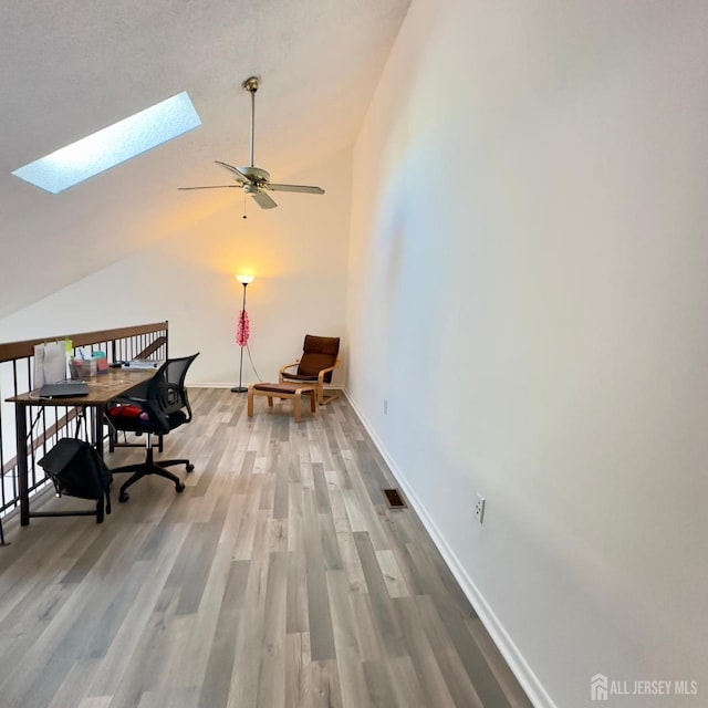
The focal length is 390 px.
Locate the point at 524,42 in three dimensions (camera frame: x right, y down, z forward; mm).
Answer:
(677, -1234, 1559)

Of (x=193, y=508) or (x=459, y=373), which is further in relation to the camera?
(x=193, y=508)

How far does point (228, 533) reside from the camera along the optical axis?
7.55ft

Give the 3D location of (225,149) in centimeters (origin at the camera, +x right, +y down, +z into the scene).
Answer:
(-129, -204, 393)

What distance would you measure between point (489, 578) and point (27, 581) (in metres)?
2.11

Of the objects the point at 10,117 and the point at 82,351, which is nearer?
the point at 10,117

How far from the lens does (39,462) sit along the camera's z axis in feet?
7.60

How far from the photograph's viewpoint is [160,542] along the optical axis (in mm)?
2189

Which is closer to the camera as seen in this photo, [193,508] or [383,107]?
[193,508]

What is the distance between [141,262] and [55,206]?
255cm

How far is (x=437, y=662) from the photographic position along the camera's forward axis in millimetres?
1509

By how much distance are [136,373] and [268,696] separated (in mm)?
2395

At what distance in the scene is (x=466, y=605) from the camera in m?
1.80

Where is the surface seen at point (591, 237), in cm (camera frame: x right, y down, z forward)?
(71, -35, 118)

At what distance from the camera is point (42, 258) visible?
406 centimetres

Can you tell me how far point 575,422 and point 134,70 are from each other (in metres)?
2.92

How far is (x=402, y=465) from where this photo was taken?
9.91ft

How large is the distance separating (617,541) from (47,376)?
300 centimetres

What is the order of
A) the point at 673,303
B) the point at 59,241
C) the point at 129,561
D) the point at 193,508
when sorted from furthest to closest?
1. the point at 59,241
2. the point at 193,508
3. the point at 129,561
4. the point at 673,303

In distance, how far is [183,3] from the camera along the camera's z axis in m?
2.02

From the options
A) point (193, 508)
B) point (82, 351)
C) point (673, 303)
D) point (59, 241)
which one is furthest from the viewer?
point (59, 241)

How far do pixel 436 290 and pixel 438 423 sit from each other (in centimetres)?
80

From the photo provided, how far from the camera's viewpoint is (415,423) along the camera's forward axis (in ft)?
8.95
